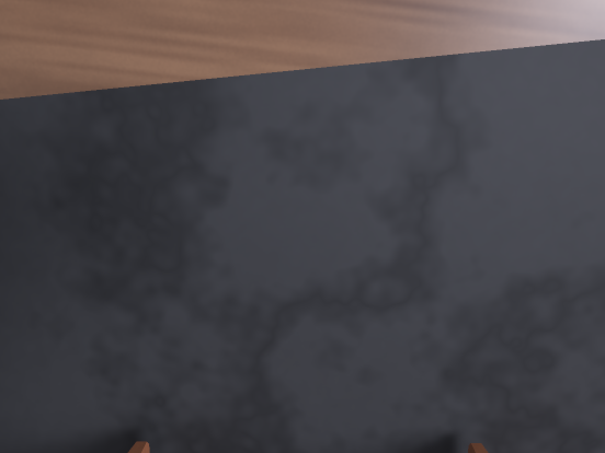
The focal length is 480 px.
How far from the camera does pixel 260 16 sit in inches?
3.99

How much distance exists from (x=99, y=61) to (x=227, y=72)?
0.03 m

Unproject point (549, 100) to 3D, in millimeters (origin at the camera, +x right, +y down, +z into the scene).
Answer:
(54, -28, 101)

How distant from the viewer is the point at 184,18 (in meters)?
0.10

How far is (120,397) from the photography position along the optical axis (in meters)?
0.13

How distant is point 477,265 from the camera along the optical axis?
0.11 m

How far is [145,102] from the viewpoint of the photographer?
0.347 feet

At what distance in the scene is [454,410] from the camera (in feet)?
0.40

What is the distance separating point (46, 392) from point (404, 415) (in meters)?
0.09

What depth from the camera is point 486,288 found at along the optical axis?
0.372ft

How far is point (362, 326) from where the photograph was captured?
0.12 metres

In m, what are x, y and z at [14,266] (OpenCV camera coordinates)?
(-0.069, 0.010, 0.118)

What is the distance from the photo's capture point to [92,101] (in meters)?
0.11

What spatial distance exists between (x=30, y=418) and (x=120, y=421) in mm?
24

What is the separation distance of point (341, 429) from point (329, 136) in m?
0.08

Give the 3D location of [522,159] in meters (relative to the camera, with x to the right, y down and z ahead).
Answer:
(0.050, -0.015, 0.105)
